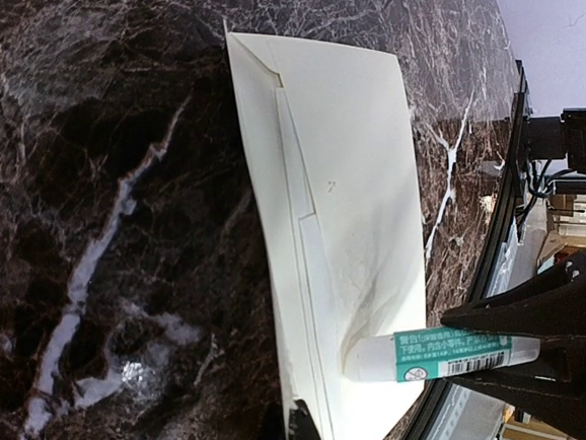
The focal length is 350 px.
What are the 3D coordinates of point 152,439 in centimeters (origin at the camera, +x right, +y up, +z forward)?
(-4.3, -6.8, 8.7)

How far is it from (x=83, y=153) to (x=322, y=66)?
0.10 meters

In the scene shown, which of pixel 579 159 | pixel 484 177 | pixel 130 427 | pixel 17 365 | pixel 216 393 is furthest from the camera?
pixel 579 159

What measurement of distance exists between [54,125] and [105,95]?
16 mm

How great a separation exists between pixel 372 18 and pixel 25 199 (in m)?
0.17

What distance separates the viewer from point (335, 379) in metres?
0.14

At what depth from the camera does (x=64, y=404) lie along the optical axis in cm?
7.0

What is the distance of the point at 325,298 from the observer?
13.7 centimetres

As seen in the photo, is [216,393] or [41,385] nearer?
[41,385]

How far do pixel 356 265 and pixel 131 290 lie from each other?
0.10 metres

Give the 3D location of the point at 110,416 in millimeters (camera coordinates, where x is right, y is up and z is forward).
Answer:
(-52, -56, 78)

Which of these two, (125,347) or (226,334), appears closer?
(125,347)

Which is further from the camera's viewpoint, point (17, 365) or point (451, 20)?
point (451, 20)

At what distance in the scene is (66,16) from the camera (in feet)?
0.22

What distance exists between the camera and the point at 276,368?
12.1cm

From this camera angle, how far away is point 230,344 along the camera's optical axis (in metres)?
0.11

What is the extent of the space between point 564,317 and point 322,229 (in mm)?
98

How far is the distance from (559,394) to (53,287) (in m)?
0.17

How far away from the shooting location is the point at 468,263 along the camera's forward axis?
263mm

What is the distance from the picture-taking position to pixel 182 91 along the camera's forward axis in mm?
93

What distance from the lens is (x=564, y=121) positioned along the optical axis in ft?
1.17

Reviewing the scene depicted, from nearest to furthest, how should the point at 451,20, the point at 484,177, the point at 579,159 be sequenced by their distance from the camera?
the point at 451,20, the point at 484,177, the point at 579,159

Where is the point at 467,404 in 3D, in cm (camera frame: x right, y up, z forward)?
(19.0, -19.5, 30.5)
